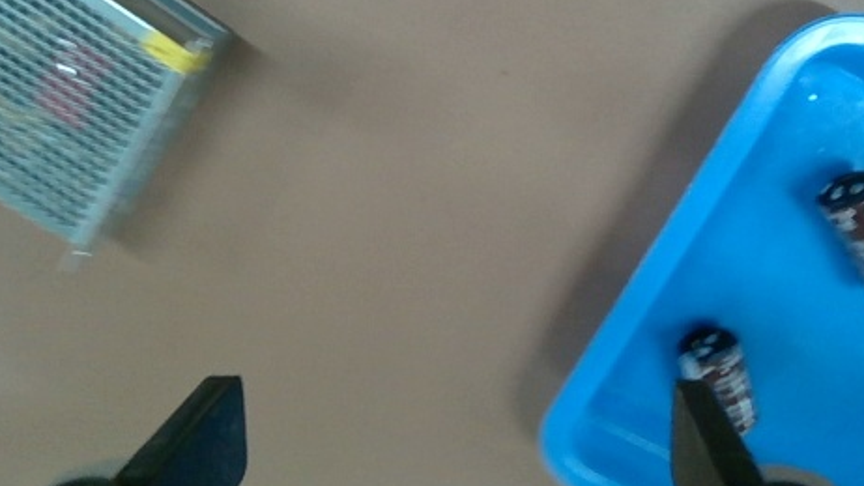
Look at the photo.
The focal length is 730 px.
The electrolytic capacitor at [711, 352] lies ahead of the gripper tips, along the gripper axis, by 17.5cm.
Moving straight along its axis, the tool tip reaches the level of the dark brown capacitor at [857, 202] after 15.3cm.
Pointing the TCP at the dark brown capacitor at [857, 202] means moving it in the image up.
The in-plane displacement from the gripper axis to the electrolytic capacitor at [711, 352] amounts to 10.9cm right and 5.2cm down.
